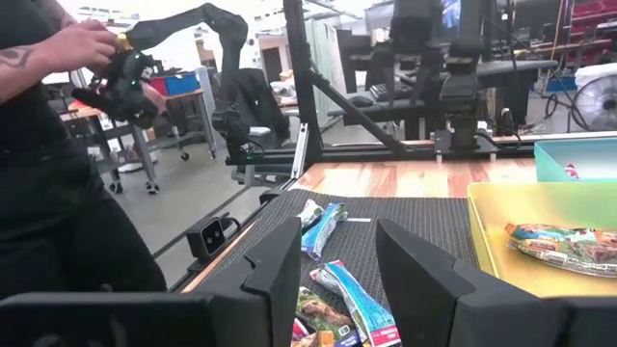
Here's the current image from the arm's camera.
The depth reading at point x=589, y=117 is 3.220 m.
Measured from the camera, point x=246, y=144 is 0.915 m away.
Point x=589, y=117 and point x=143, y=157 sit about 4.607 m from each other.
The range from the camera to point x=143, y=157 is 3.124 m.
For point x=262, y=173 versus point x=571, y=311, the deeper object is point x=262, y=173.
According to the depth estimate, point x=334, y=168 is 0.765 m from the camera.
